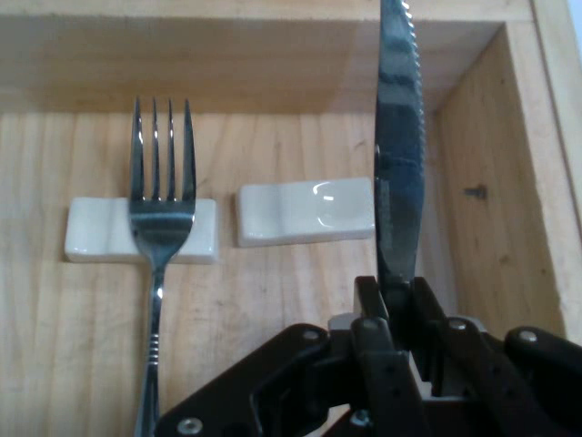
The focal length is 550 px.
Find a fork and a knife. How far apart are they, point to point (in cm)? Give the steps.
Fork: pixel (160, 223), depth: about 28.4 cm
Knife: pixel (401, 137), depth: about 16.9 cm
Offset in the image plane: about 10.5 cm
Depth offset = 28.4 - 16.9 = 11.5 cm
Distance = sqrt(offset in the image plane^2 + depth offset^2) = sqrt(10.5^2 + 11.5^2) = 15.6 cm
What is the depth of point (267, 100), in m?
0.326
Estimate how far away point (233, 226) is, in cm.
31.3
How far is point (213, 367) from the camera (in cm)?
28.7
